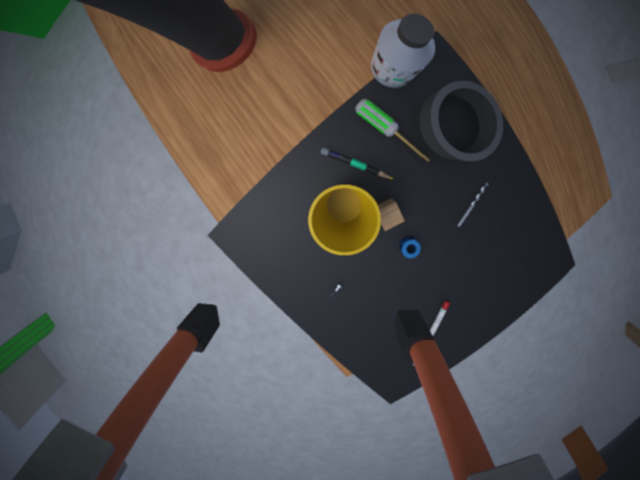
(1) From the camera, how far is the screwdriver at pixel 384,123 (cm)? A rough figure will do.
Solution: 31 cm
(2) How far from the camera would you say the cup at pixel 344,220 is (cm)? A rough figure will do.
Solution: 36 cm
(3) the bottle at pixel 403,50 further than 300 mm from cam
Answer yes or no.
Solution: no
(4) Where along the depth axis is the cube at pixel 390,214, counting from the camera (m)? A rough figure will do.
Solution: 0.33 m
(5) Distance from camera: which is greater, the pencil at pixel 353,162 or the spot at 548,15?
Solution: the spot at 548,15
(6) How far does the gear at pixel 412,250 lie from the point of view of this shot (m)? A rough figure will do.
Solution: 0.36 m
